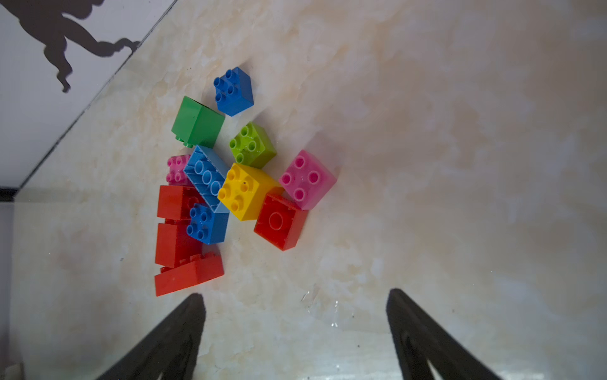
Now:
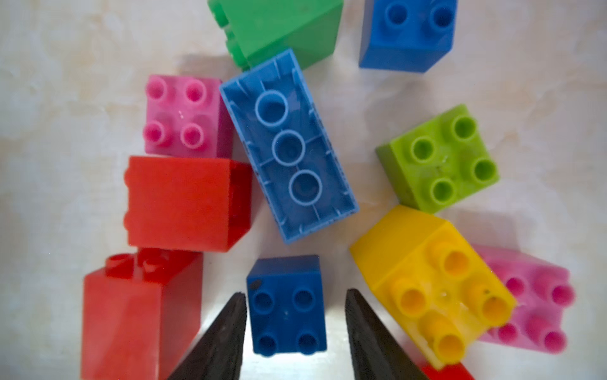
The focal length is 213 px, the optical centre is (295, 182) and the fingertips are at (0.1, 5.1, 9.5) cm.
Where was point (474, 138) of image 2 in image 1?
[247, 134]
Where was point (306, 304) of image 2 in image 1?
[204, 219]
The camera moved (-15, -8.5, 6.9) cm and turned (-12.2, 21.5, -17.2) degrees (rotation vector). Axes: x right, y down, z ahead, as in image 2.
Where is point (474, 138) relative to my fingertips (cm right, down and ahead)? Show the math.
In image 1: (247, 134)
Lens distortion: small
Without the rotation = (247, 134) rotated by (12.2, -21.5, 17.2) degrees = (172, 40)
Disparity in x = 172 − 474 = -302 px
Pixels from centre = 172 − 295 = -123 px
Depth = (focal length × move right − pixels from centre × move ahead) ÷ disparity = (213 × (-15) − (-123) × 6.9) ÷ (-302) = (-3195 − (-848.7)) ÷ (-302) = -2346.3 ÷ (-302) = 7.8 cm
Right of the camera = (x − centre x) × depth ÷ focal length = (474 − 295) × 7.8 ÷ 213 = 6.6 cm
Down from the camera = (y − centre y) × depth ÷ focal length = (138 − 182) × 7.8 ÷ 213 = -1.6 cm
From the fingertips = (right, down, depth) − fingertips = (6.6, -1.6, 7.8) − (0.1, 5.1, 9.5) = (6.5, -6.7, -1.7) cm
Is that point where the fingertips would close? no
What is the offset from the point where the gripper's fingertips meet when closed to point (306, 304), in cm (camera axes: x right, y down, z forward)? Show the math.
In image 1: (204, 219)
Lens distortion: small
Without the rotation = (204, 219) rotated by (12.2, -21.5, 17.2) degrees = (84, 126)
Disparity in x = 84 − 306 = -222 px
Pixels from centre = 84 − 295 = -211 px
Depth = (focal length × move right − pixels from centre × move ahead) ÷ disparity = (213 × (-15) − (-211) × 6.9) ÷ (-222) = (-3195 − (-1455.9)) ÷ (-222) = -1739.1 ÷ (-222) = 7.8 cm
Right of the camera ≈ 0.4 cm
Down from the camera ≈ 4.2 cm
From the fingertips = (right, down, depth) − fingertips = (0.4, 4.2, 7.8) − (0.1, 5.1, 9.5) = (0.3, -0.9, -1.7) cm
Is that point where the fingertips would close? maybe
